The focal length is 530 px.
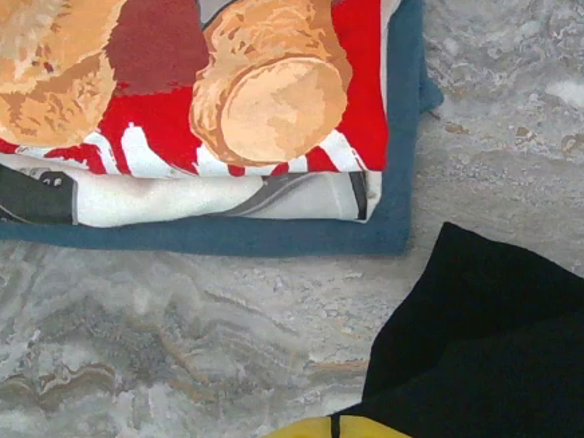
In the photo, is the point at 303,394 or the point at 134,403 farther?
the point at 134,403

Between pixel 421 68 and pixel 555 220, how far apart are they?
0.326ft

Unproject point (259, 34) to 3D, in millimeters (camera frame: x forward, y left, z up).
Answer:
(198, 12, 68)

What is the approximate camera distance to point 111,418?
300 mm

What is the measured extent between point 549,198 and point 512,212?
19 millimetres

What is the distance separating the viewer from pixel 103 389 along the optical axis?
30.4cm

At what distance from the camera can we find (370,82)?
199 millimetres

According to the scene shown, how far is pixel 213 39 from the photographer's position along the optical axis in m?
0.197

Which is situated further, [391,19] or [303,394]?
[303,394]

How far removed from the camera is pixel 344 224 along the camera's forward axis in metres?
0.242

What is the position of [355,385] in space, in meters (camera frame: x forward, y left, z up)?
(0.266, -0.033, -0.086)

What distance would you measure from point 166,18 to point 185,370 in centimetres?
18.4

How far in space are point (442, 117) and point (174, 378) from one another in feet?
0.669

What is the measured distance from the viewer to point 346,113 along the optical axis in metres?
0.197

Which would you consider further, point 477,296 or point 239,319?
point 239,319

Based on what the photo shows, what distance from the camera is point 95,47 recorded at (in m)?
0.195

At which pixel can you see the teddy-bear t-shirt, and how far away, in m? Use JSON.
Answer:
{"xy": [160, 63], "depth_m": 0.195}

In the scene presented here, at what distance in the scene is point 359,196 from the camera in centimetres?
23.5

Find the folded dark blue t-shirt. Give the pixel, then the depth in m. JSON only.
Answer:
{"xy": [227, 237], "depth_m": 0.248}
